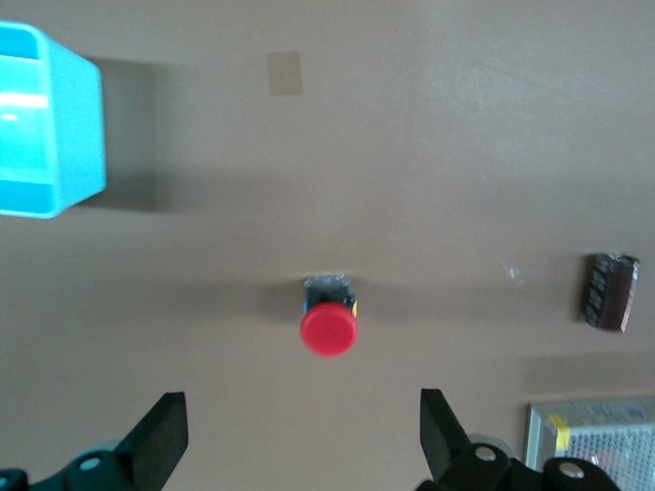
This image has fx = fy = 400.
Question: Work out how far the spot at (615, 256) is from the camera's viewpoint. Reply in plain English.
Answer: The distance from the camera to the spot at (615, 256) is 33.0 centimetres.

Question: i need the depth for the spot at (122, 270)
Reply in plain English.
Answer: The spot at (122, 270) is at a depth of 32.6 centimetres.

Question: I want to know how far the red button @ (330, 324) is from the camera. Reply in plain English.
Answer: The red button @ (330, 324) has a depth from the camera of 26.5 centimetres.

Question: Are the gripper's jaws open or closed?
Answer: The two black jaws are open, with a wide gap between them.

Question: Measure the spot at (615, 256) to the spot at (130, 307), straight line. Reply in plain English.
Answer: Measured point to point, the spot at (615, 256) and the spot at (130, 307) are 41.1 centimetres apart.

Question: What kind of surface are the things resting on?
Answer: A plain, smooth greyish-beige surface

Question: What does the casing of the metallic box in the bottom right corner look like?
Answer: Perforated with many small holes

